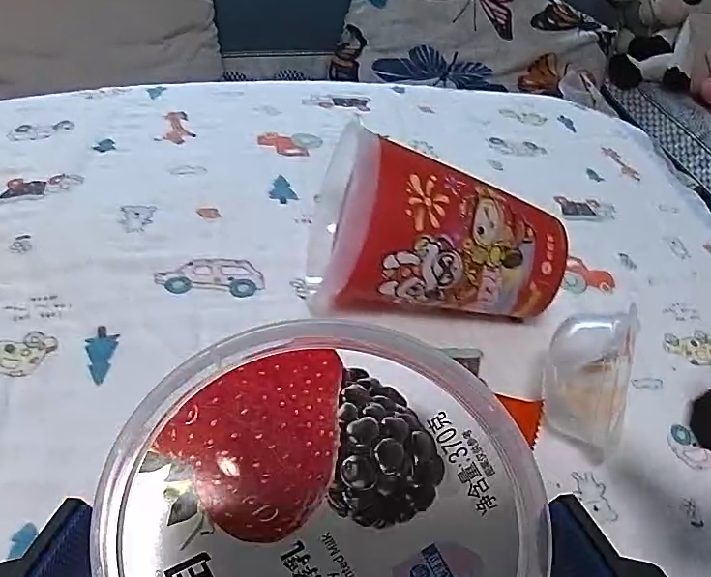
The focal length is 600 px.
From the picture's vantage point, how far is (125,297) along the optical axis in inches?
10.99

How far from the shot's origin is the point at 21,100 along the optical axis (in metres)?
0.436

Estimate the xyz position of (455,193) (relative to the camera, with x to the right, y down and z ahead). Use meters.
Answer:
(0.044, -0.042, 0.261)

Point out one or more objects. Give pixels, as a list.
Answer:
- round clear yogurt tub (318, 555)

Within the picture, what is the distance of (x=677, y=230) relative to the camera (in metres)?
0.424

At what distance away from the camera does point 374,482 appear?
0.105 metres

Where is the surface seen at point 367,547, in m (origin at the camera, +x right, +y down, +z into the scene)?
(0.003, 0.046, 0.100)

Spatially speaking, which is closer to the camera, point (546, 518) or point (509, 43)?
point (546, 518)

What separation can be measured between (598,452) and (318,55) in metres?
1.069

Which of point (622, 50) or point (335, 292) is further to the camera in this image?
point (622, 50)

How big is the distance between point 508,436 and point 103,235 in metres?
0.268

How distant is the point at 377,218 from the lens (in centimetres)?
24.6

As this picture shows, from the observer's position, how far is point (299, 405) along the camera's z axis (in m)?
0.110

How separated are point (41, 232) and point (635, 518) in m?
0.340

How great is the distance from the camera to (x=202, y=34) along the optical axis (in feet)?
3.322

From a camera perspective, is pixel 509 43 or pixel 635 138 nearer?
pixel 635 138

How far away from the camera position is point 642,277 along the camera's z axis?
1.191ft

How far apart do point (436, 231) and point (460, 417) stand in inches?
5.91
